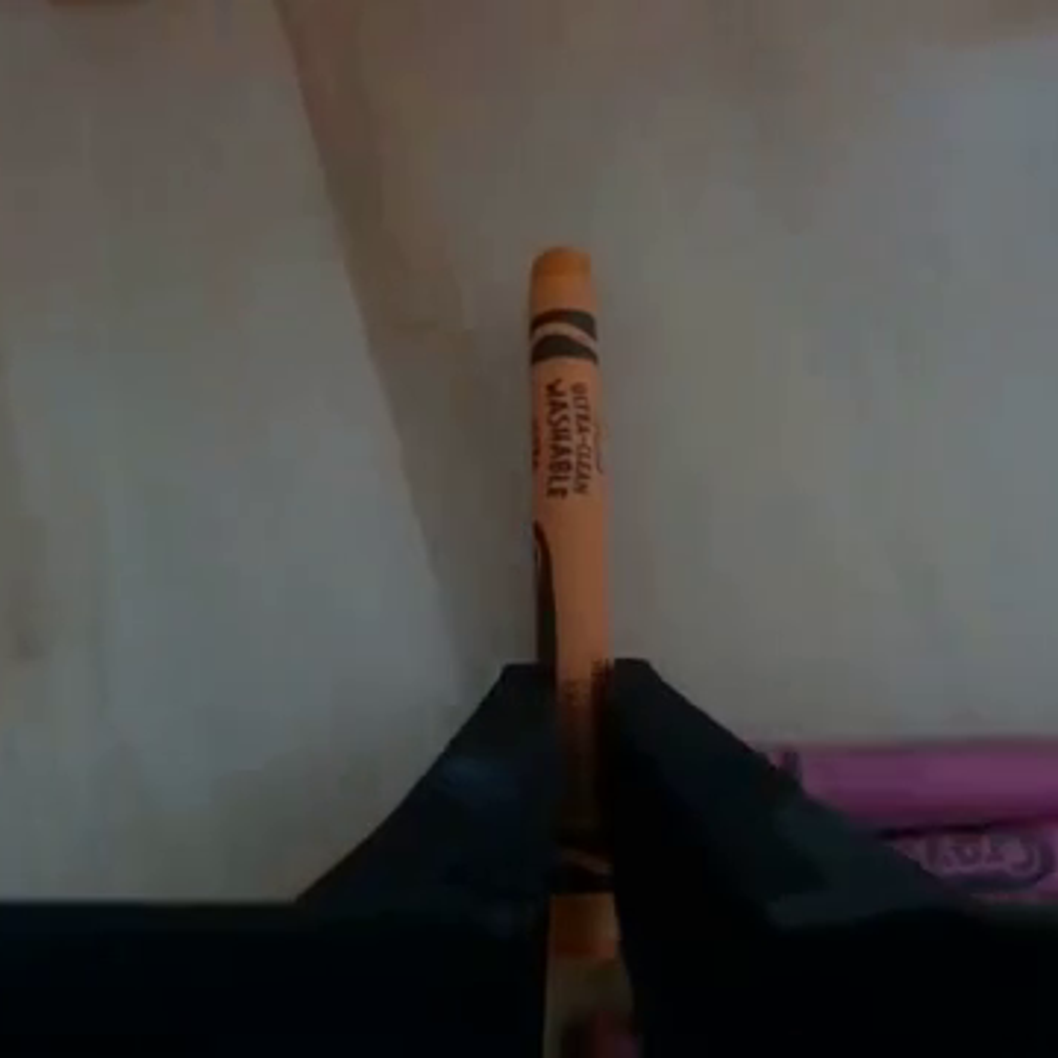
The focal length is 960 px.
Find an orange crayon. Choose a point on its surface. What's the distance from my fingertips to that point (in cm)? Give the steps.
Where the fingertips would meet: at (575, 694), depth ≈ 10.9 cm
Orange crayon: at (568, 398), depth ≈ 11.2 cm
Ahead = object depth − fingertip depth = 11.2 − 10.9 = 0.3 cm
Right of the fingertips ≈ 0.0 cm
Down from the fingertips ≈ -3.4 cm
Total distance = √(ahead² + right² + down²) = √(0.3² + 0.0² + (-3.4)²) = 3.4 cm
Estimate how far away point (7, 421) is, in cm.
11.8
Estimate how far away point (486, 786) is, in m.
0.073
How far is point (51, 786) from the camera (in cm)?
10.7
